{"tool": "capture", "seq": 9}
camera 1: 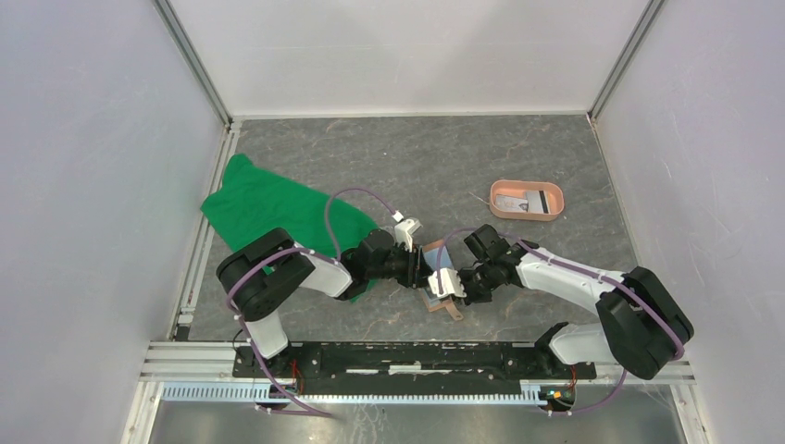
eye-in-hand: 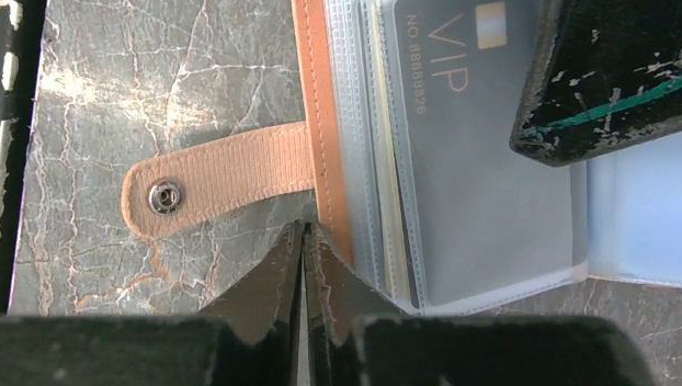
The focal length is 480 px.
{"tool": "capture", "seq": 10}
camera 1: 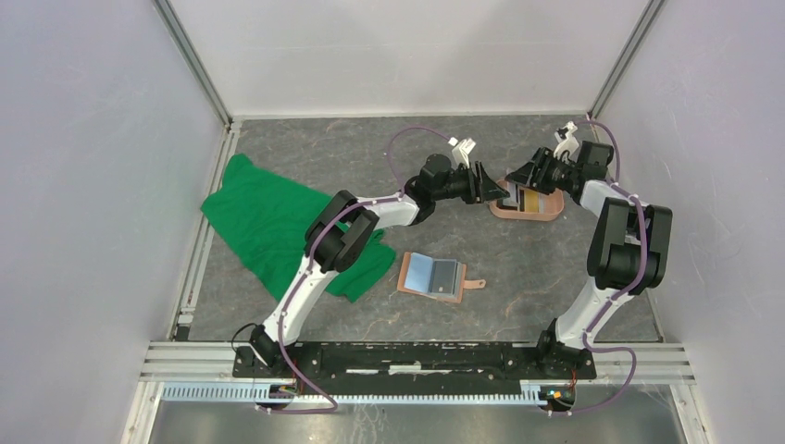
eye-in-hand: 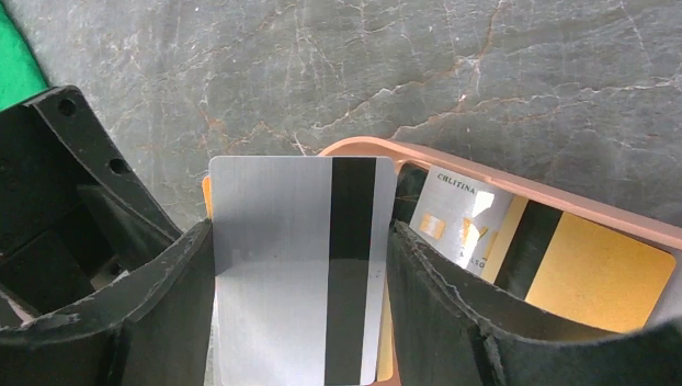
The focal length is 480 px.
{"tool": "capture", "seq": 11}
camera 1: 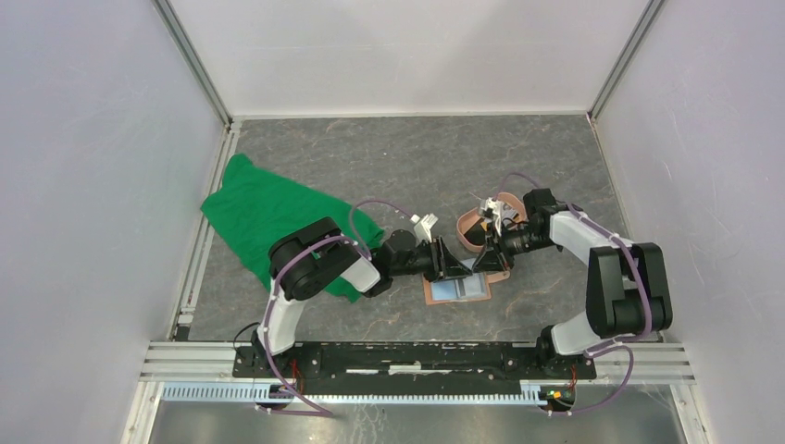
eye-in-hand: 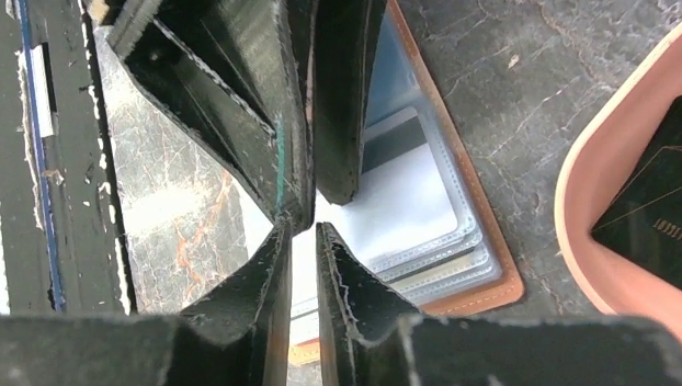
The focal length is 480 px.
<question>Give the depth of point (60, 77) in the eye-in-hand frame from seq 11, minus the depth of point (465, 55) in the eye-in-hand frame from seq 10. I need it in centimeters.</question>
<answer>9.7 centimetres</answer>
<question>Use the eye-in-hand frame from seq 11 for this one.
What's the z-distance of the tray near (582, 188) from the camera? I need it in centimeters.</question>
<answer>14.7 centimetres</answer>
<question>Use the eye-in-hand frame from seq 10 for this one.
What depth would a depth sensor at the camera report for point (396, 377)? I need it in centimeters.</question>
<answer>19.9 centimetres</answer>
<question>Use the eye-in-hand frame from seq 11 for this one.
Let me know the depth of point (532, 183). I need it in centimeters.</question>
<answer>18.0 centimetres</answer>
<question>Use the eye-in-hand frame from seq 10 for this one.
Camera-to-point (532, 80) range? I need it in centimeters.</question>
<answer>19.2 centimetres</answer>
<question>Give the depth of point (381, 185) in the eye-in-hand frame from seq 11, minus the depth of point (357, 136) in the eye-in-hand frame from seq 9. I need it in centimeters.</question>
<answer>5.4 centimetres</answer>
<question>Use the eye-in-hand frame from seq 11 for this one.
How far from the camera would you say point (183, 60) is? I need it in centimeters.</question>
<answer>14.7 centimetres</answer>
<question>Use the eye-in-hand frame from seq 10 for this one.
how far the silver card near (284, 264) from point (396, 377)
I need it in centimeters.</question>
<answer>8.3 centimetres</answer>
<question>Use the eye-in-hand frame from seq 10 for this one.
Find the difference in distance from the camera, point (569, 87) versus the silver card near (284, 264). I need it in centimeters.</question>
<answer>3.5 centimetres</answer>
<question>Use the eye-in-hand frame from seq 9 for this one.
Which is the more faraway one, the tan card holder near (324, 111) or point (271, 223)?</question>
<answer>point (271, 223)</answer>
